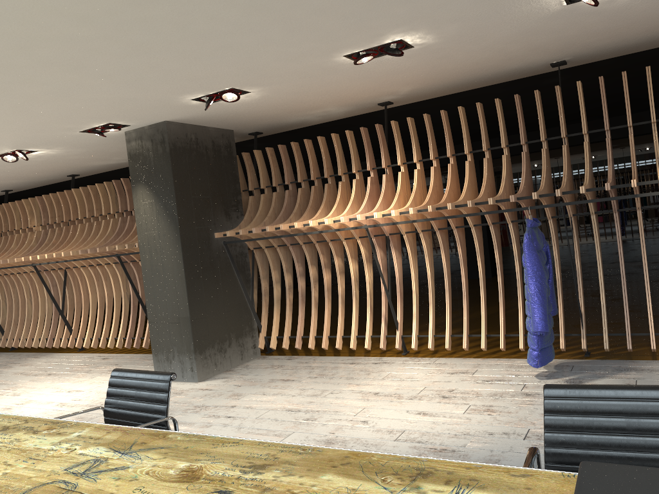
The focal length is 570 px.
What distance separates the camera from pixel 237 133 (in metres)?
7.20

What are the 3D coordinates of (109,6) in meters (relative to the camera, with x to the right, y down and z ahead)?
(-1.18, -1.23, 3.05)

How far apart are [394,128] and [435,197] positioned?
871 millimetres

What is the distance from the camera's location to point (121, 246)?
7328mm

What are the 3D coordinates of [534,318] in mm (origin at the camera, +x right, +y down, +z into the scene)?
(1635, 645, 4551)

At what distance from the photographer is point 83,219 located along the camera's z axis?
8802 millimetres

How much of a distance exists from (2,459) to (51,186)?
1015 centimetres

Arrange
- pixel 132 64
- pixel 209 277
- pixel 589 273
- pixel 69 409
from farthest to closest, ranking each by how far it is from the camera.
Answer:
pixel 589 273, pixel 209 277, pixel 69 409, pixel 132 64

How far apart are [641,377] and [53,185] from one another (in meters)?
10.5

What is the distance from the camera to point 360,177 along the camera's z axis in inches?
254

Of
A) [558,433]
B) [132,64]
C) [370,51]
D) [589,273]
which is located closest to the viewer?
[558,433]

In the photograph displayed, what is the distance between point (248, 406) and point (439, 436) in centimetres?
185

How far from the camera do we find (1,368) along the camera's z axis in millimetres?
8231

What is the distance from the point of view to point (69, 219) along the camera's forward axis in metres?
8.99

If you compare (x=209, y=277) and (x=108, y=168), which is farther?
(x=108, y=168)

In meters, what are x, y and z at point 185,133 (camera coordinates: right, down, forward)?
(-1.57, -1.13, 6.21)

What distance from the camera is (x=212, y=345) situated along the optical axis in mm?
6260

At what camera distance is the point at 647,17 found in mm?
4363

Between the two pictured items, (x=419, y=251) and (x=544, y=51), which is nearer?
(x=544, y=51)

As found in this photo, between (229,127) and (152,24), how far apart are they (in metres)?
3.40

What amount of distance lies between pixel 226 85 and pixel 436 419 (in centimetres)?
319

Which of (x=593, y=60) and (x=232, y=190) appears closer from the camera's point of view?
(x=593, y=60)

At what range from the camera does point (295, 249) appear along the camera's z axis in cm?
683
